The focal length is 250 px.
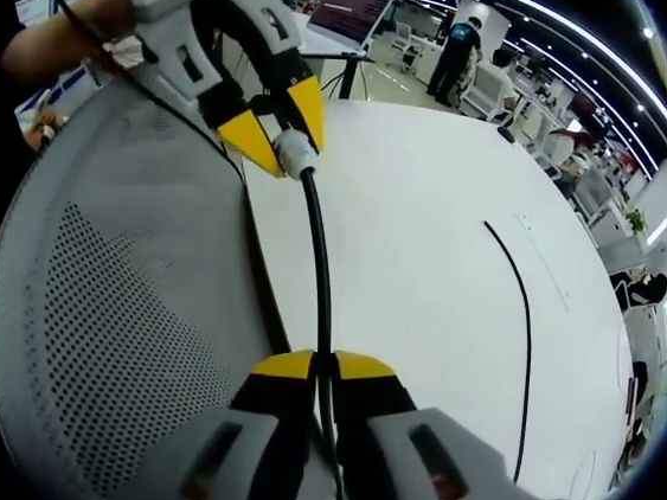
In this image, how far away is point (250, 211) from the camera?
0.347 meters

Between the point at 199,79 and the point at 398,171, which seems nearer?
the point at 199,79

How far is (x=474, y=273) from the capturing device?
35.6cm

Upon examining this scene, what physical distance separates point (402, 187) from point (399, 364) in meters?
0.296

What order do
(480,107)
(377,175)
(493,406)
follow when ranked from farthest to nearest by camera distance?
(480,107), (377,175), (493,406)

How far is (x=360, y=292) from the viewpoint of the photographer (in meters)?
0.299

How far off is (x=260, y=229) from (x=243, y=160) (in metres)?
0.147

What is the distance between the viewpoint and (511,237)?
1.422ft

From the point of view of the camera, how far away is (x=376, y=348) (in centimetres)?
26.4

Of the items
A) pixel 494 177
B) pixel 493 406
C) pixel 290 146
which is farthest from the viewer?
pixel 494 177

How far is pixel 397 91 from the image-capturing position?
2807 millimetres

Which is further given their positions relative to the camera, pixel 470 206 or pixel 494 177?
pixel 494 177

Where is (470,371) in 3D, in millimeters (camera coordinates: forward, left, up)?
(266, -182, -161)

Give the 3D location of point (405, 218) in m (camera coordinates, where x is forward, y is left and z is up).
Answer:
(0.384, -0.115, 0.049)

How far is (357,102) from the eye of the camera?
1.945ft

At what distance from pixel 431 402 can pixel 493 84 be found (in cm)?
302.4

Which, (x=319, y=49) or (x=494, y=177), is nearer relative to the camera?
(x=319, y=49)

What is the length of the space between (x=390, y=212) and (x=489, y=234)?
22.1 centimetres

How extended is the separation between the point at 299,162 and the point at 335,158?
0.331 meters

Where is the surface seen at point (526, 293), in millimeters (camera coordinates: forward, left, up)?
(361, -362, -84)

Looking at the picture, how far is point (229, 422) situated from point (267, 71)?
15.8 centimetres

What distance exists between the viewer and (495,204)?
48.2 centimetres

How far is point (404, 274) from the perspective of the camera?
0.326m
